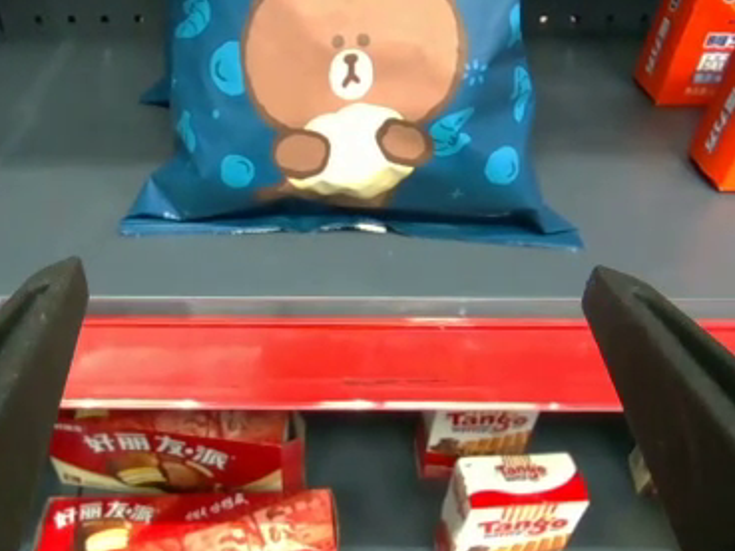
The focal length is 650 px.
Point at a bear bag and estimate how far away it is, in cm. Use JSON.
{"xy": [345, 82], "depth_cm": 26.3}
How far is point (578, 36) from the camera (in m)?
0.487
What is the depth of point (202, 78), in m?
0.271
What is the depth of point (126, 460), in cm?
62.6
